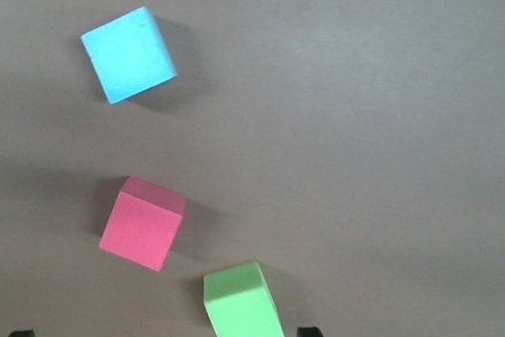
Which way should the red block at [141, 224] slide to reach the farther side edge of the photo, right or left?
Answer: right
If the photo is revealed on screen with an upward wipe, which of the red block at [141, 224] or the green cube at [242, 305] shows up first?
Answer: the green cube
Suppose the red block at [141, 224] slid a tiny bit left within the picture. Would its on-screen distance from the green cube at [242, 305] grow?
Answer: yes
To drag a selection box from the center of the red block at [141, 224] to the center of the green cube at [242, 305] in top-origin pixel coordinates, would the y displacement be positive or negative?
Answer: positive
